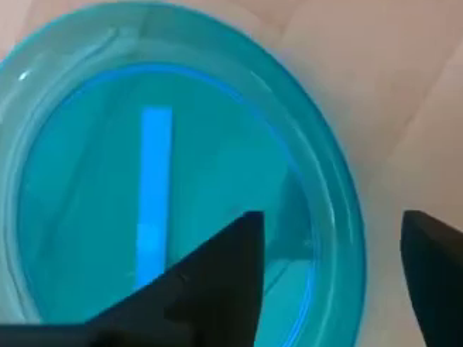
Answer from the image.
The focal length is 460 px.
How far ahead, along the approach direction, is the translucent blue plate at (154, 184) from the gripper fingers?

Around 4.4 cm to go.

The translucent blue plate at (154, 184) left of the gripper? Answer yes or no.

yes

